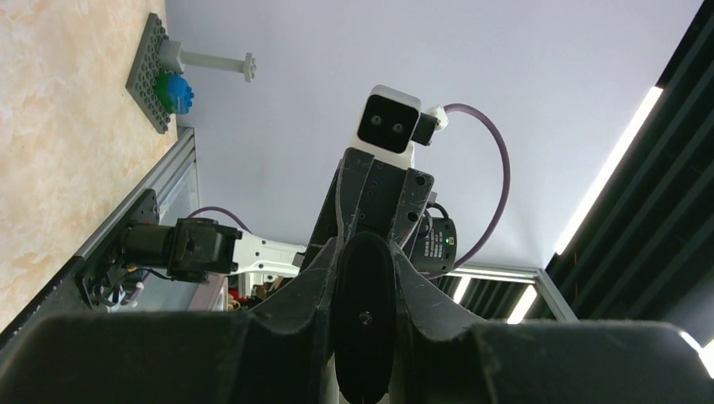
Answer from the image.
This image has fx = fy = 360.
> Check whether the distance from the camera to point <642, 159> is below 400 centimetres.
Yes
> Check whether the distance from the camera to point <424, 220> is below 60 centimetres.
Yes
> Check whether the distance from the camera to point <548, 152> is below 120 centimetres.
Yes
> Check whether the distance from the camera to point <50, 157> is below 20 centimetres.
No
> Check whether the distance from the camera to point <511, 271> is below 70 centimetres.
No
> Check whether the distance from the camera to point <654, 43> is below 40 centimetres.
No
